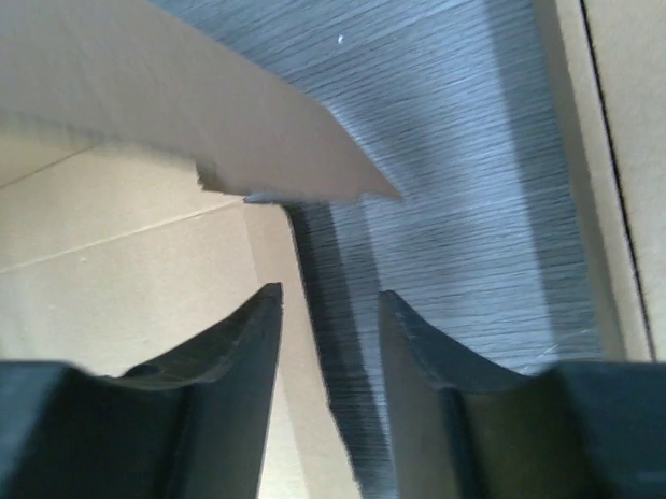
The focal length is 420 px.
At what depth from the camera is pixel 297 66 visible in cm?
20.3

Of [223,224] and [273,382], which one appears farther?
[223,224]

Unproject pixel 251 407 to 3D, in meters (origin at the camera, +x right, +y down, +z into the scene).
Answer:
(-0.018, 0.035, 0.093)

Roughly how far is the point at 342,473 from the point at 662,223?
0.594 ft

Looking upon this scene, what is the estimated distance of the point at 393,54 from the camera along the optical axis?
185 millimetres

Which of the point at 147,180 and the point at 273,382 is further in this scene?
the point at 147,180

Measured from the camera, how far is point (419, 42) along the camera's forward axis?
180 millimetres

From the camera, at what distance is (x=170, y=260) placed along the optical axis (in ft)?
0.81

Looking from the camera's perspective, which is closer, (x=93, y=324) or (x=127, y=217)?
(x=127, y=217)

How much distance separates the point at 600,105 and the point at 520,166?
2.54 inches

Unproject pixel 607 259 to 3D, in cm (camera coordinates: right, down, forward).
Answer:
(7.2, 0.3, 10.8)

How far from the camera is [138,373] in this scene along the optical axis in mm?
76

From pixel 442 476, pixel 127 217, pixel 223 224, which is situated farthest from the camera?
pixel 127 217

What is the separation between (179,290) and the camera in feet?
0.81

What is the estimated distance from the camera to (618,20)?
0.10m

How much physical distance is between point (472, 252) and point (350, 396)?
0.09m

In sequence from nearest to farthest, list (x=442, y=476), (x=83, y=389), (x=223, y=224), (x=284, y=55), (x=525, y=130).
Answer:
(x=83, y=389), (x=442, y=476), (x=525, y=130), (x=284, y=55), (x=223, y=224)

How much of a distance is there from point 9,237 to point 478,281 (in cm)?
32.5

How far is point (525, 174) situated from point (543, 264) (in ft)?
0.12

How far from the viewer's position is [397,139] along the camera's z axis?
0.19 m

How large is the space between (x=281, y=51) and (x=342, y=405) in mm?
179

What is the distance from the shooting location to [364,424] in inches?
8.23

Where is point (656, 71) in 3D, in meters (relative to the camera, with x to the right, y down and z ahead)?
(0.078, -0.043, 0.099)
